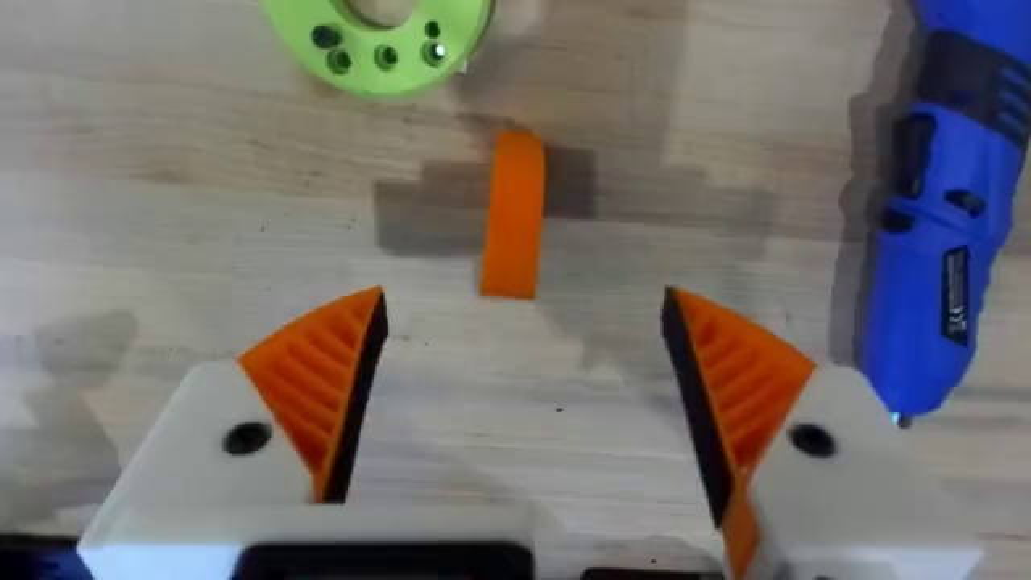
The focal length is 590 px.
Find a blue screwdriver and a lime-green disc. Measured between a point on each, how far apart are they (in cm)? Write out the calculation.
Blue screwdriver: pixel (964, 128), depth ≈ 23.1 cm
Lime-green disc: pixel (377, 62), depth ≈ 23.6 cm
Offset in the image plane ≈ 23.3 cm
Depth offset = 23.6 - 23.1 = 0.5 cm
Total distance = √(offset in the image plane² + depth offset²) = √(23.3² + 0.5²) = 23.3 cm
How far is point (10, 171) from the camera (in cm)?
27.2
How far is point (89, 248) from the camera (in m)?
0.289
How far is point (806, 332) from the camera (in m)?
0.314
